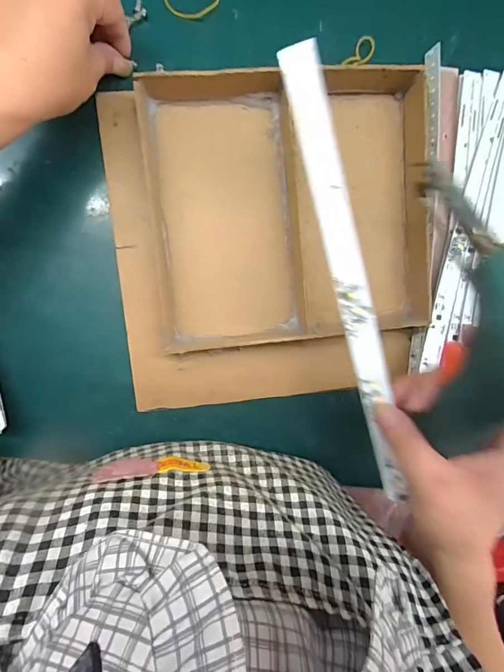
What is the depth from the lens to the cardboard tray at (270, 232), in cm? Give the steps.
Edge pixels: (151, 212), (427, 212)
Real size across the view ≈ 22.6 cm
Size in the image = 427 − 151 = 276 px
Focal length ≈ 380 px
Depth = focal length × real size ÷ size in the image = 380 × 22.6 ÷ 276 = 31.1 cm
